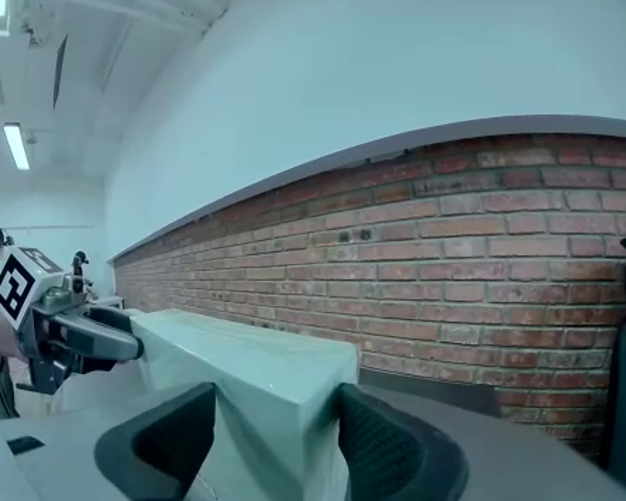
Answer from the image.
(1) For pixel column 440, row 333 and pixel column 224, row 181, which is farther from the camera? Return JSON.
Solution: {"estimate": "pixel column 224, row 181"}
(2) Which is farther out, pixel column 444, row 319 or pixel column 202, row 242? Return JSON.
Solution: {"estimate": "pixel column 202, row 242"}
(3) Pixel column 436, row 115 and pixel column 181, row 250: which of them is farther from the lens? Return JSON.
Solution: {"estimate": "pixel column 181, row 250"}
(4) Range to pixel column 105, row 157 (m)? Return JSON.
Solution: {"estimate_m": 2.425}
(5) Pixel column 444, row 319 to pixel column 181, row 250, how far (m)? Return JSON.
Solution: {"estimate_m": 1.567}
